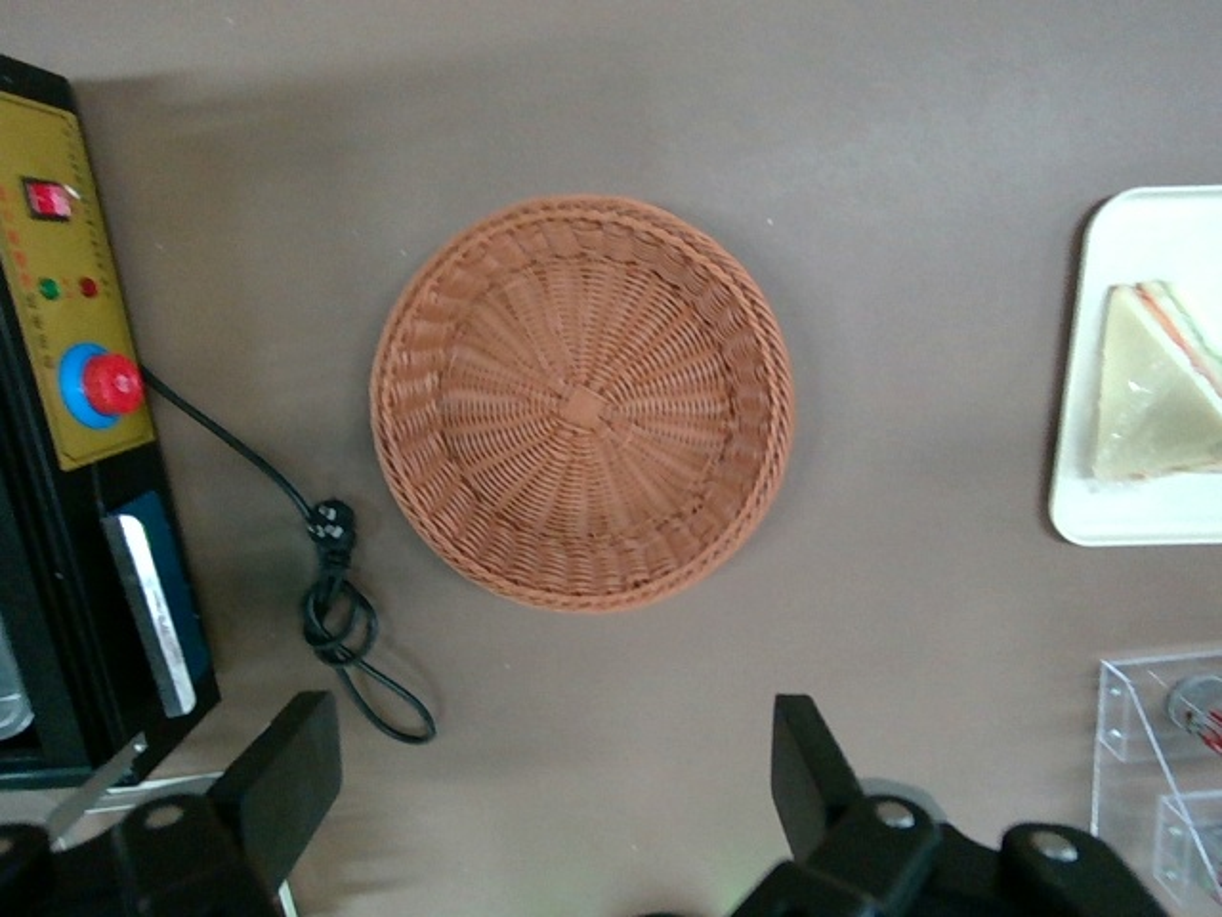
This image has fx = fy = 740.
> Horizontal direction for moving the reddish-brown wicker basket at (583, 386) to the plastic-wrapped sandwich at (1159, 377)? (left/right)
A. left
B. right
B.
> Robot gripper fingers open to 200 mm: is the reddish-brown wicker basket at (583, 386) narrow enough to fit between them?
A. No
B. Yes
A.
